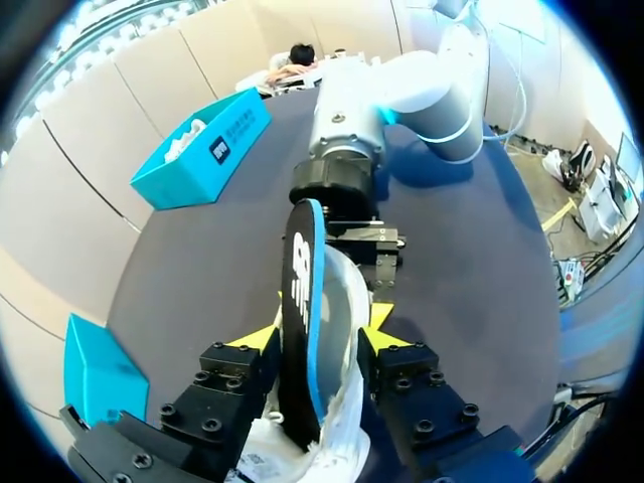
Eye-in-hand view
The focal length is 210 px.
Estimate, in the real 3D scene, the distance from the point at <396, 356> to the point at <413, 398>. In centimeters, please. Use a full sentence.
The distance separating the point at <396, 356> and the point at <413, 398> is roughly 2 cm.
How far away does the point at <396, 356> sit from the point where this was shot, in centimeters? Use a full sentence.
Relative to the camera, the point at <396, 356> sits at a depth of 8 cm.
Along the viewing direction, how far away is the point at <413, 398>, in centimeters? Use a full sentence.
The point at <413, 398> has a depth from the camera of 5 cm.
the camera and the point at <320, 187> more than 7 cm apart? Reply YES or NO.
YES
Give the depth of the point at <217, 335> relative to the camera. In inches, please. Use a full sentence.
Measured from the camera, the point at <217, 335> is 10 in away.
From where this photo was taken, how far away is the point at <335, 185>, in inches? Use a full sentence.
The depth of the point at <335, 185> is 6 in.
